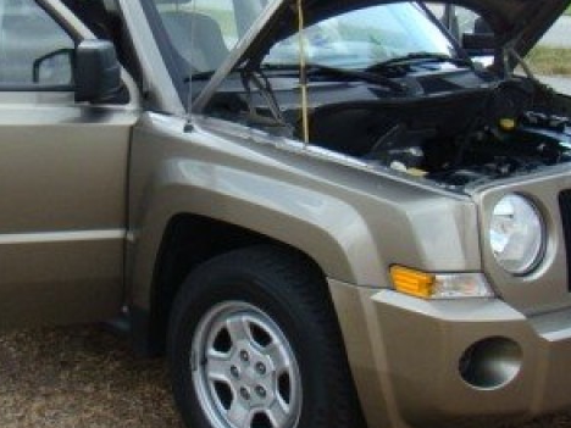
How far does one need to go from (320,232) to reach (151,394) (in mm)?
1384

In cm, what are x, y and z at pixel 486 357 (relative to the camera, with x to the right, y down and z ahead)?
(55, 40, 312)

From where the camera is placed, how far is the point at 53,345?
4659mm

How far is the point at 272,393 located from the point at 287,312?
328mm

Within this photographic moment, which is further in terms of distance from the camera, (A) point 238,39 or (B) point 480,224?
(A) point 238,39

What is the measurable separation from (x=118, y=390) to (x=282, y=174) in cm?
137

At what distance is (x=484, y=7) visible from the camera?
467 cm

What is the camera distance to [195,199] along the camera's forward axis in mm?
3547

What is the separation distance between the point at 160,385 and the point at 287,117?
1.21 m

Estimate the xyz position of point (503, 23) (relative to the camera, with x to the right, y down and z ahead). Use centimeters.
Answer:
(93, -82, 477)

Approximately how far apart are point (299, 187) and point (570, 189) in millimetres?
789

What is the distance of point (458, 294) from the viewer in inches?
120

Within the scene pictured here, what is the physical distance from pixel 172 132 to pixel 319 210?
0.72 m

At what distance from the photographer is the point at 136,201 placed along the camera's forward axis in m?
3.82

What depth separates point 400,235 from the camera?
306cm

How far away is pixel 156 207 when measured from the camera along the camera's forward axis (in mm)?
3706

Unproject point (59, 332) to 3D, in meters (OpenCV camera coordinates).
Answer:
(-0.99, 0.52, 4.79)

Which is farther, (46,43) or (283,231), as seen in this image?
(46,43)

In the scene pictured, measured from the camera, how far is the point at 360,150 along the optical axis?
160 inches

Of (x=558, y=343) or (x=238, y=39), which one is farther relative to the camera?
(x=238, y=39)

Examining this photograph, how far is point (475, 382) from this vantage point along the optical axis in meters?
3.11
